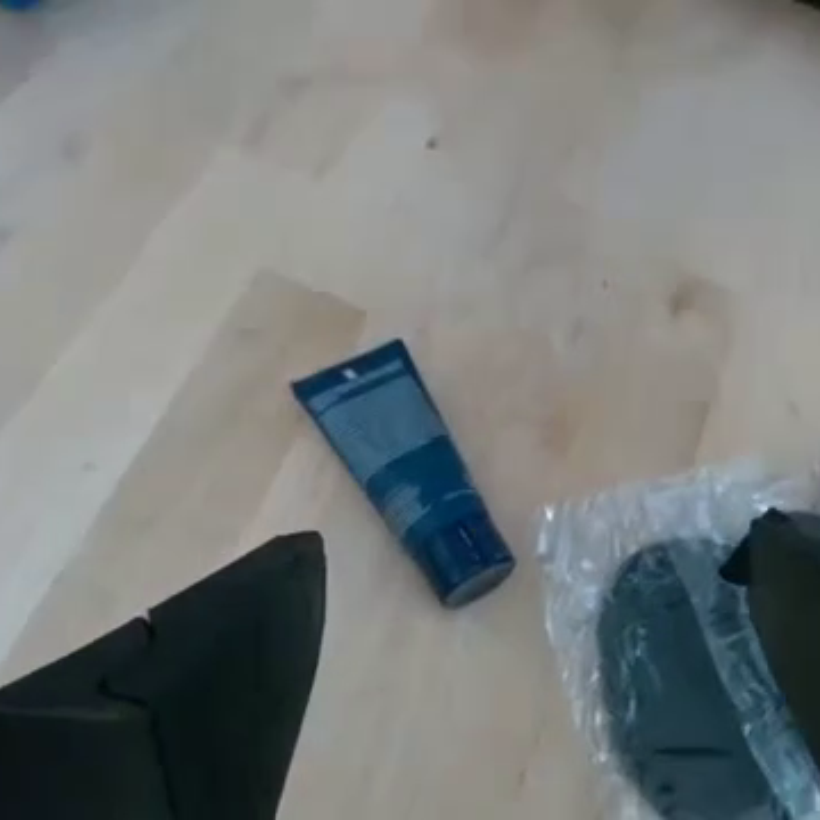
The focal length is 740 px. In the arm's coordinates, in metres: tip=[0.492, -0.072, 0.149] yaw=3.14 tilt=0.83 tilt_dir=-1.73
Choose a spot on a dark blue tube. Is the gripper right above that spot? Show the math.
Dark blue tube: pixel (370, 406)
Spot straight below the gripper: (425, 677)
Offset right in the picture ≈ -0.023 m
Offset up in the picture ≈ 0.090 m
Picture right, in the arm's axes = (cos(yaw), sin(yaw)) = (cos(3.14), sin(3.14)) = (-1.000, 0.002)
Picture up, in the arm's axes = (-sin(yaw), cos(yaw)) = (-0.002, -1.000)
Move = offset right × picture right + offset up × picture up = -0.023 × (-1.000, 0.002) + 0.090 × (-0.002, -1.000) = (0.023, -0.090) m
New position = tip + move = (0.492, -0.072) + (0.023, -0.090) = (0.515, -0.162) m
Distance to move = √(0.023² + (-0.090)²) = 0.093 m
Lined up (within 0.02 m)? 0.093 ≥ 0.02, so no
